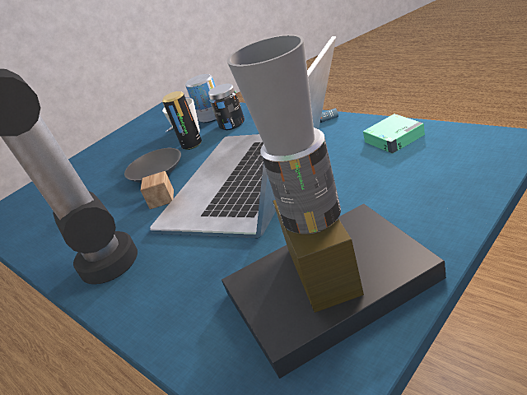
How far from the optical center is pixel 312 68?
0.779 metres

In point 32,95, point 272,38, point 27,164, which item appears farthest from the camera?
point 27,164

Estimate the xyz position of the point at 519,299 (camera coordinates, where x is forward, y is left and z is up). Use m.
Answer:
(1.604, -0.868, -0.348)

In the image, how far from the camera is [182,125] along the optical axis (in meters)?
1.112

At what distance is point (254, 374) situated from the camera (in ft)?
1.870

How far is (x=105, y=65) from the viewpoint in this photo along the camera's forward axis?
11.270ft

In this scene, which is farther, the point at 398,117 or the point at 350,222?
the point at 398,117

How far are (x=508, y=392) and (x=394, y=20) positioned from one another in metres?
3.830

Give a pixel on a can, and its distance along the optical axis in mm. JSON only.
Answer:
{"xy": [201, 96], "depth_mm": 1215}

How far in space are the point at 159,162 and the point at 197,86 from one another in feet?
0.744

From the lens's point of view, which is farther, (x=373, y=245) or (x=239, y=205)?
(x=239, y=205)

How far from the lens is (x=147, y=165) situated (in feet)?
3.680

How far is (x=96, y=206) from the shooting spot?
75.6cm

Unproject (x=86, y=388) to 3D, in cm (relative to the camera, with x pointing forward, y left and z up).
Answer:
(180.2, 67.4, -72.7)

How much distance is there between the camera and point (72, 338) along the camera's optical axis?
205.0cm

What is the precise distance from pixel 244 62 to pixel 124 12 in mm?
3239

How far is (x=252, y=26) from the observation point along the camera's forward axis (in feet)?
12.613

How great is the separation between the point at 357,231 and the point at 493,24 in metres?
3.723
